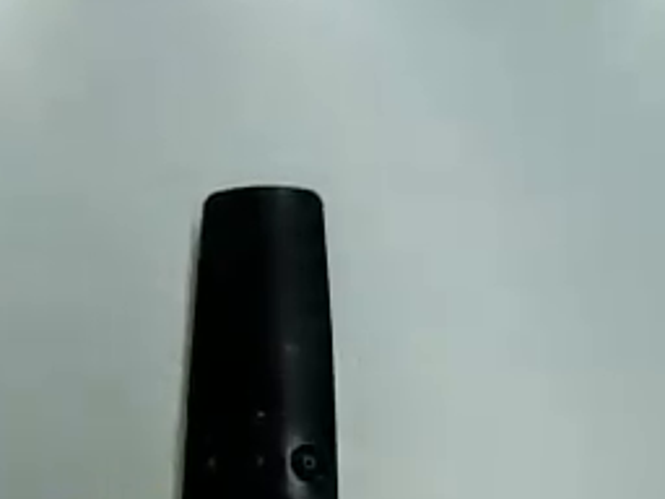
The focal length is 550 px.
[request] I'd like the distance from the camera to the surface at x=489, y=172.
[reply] Roughly 19.8 centimeters.
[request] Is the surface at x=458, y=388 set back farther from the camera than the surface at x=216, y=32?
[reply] No.
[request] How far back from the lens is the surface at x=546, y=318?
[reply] The depth is 16.5 centimeters.
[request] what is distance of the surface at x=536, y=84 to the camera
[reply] It's 23.0 centimeters away.
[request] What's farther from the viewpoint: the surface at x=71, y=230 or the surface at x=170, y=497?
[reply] The surface at x=71, y=230 is more distant.
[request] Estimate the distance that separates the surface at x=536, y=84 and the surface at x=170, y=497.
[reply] roughly 22.0 centimeters
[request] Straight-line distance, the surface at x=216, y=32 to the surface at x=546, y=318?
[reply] Looks like 19.2 centimeters.
